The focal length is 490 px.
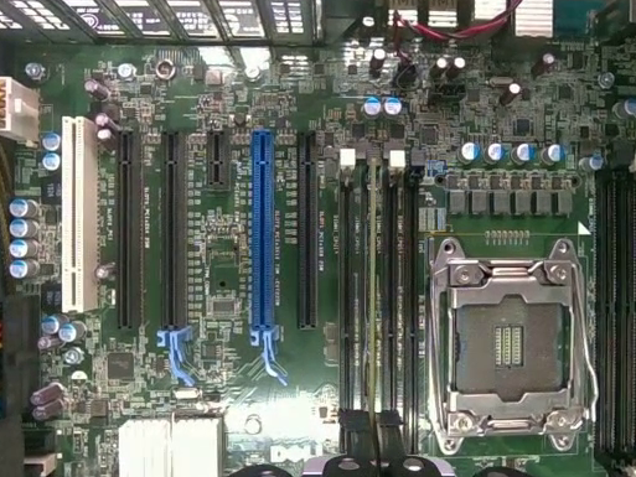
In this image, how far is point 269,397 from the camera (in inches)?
9.14

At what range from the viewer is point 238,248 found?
234mm

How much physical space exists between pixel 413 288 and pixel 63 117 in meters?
0.175

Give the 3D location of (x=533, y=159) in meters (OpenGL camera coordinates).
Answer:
(0.105, 0.039, -0.232)

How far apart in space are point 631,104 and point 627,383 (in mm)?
135

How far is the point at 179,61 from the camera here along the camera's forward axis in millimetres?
235

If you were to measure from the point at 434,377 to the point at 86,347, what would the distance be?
16.5 centimetres

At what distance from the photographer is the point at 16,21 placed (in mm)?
216

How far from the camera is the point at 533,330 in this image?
22.8 centimetres

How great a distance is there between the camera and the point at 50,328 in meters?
0.226

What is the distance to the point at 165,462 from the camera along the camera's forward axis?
0.734 ft

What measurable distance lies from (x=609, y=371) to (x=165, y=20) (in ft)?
0.855

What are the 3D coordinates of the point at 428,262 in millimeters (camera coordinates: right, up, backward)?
(53, -11, -231)

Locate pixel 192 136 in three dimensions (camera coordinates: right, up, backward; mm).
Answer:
(-59, 48, -235)

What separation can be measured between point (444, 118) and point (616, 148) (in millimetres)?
85

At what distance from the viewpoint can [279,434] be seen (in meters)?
0.232

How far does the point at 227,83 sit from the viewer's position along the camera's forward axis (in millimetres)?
235

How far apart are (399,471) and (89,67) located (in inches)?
8.87
